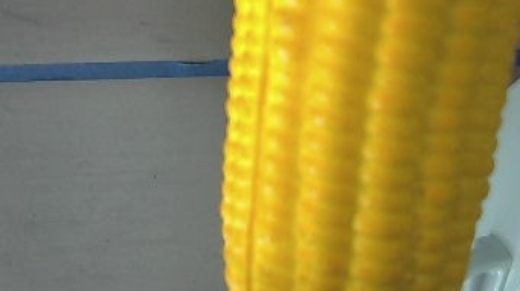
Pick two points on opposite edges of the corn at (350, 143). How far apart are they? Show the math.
Physical size ~ 4.5 cm
Edges: (228, 132), (491, 157)
Size in pixels = sqrt((491 - 228)**2 + (157 - 132)**2) = 264 px
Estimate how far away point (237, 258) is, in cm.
12.8
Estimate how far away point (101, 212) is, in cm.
41.5
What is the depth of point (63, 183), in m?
0.409
